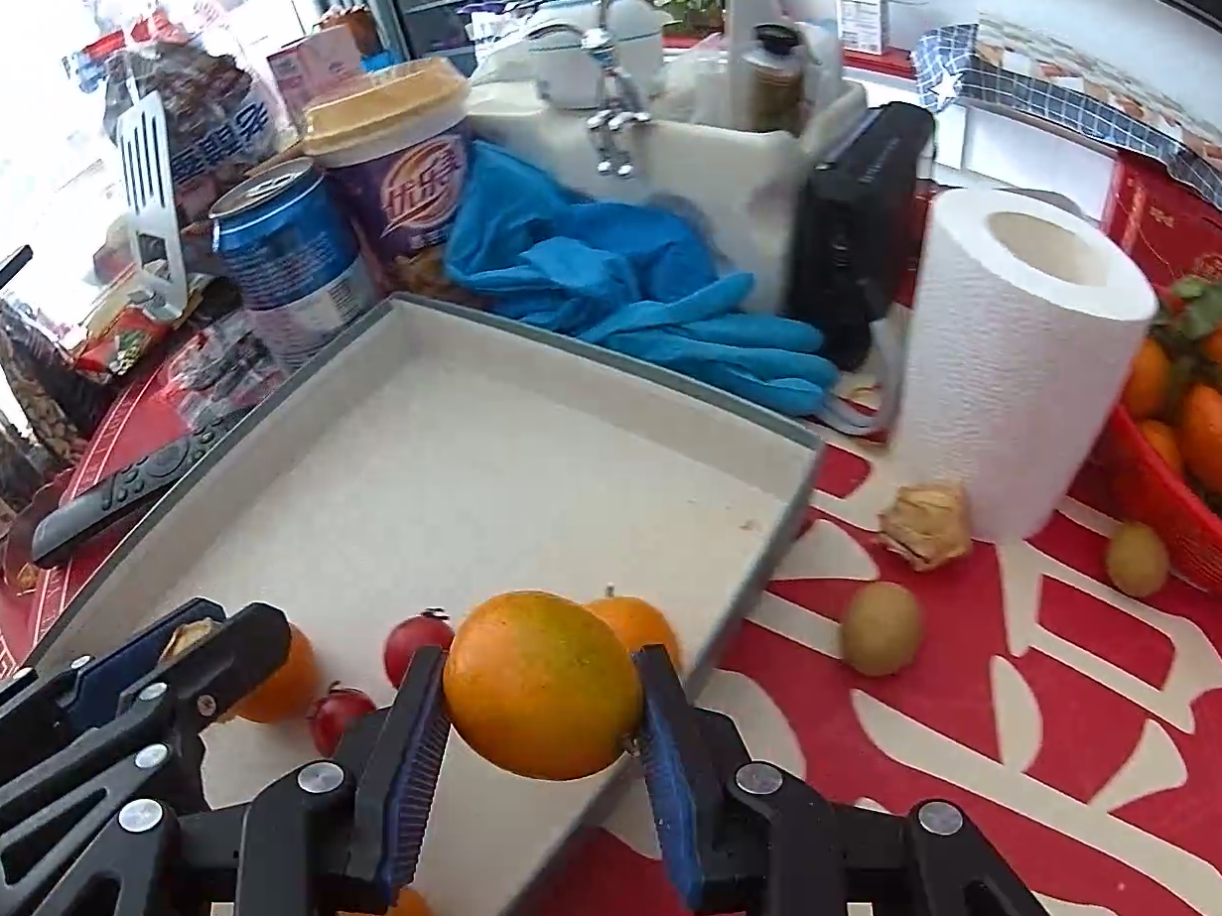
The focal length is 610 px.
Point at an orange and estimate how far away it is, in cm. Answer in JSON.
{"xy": [541, 686], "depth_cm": 9.7}
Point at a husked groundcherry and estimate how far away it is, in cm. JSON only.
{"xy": [928, 527], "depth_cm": 16.1}
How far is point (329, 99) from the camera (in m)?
0.219
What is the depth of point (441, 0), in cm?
163.2
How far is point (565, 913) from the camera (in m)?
0.137
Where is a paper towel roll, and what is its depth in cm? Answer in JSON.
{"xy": [1018, 363], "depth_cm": 12.5}
